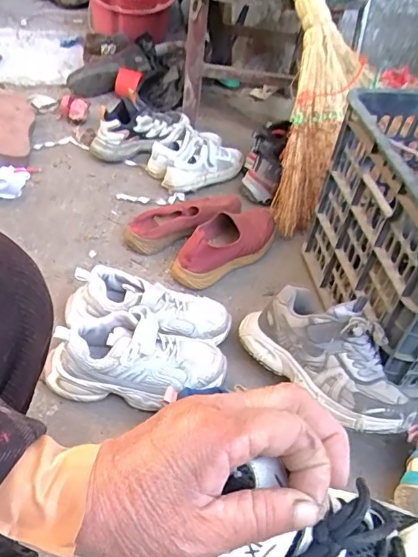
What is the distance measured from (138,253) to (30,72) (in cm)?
81.8

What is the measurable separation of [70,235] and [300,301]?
1.527 ft

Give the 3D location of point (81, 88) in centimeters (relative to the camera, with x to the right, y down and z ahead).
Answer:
(-32.2, -46.6, 129.3)

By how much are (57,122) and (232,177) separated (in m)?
0.464

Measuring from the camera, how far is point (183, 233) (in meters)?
0.905

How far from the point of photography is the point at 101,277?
2.305 feet

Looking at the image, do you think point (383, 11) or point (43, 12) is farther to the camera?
point (43, 12)

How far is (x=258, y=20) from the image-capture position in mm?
1456

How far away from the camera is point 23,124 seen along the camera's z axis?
116.3cm

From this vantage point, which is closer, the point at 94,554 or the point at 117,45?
the point at 94,554

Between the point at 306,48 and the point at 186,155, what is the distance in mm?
284

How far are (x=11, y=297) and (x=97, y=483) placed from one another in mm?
152

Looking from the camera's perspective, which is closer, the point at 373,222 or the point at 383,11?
the point at 373,222

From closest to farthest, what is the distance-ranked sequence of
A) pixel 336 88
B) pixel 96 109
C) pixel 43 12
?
1. pixel 336 88
2. pixel 96 109
3. pixel 43 12

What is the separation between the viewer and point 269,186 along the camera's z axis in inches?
40.58

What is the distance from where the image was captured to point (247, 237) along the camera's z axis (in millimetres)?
890

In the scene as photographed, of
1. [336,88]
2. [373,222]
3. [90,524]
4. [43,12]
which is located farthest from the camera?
[43,12]

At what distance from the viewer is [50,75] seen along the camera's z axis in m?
1.399

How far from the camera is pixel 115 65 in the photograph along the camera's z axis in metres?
1.332

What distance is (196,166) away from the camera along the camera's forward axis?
1.041m

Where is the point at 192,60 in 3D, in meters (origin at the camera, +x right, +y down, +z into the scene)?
(-0.040, -0.464, 1.155)

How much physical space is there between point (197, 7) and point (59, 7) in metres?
0.780

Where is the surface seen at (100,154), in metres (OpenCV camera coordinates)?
(-0.236, -0.263, 1.104)
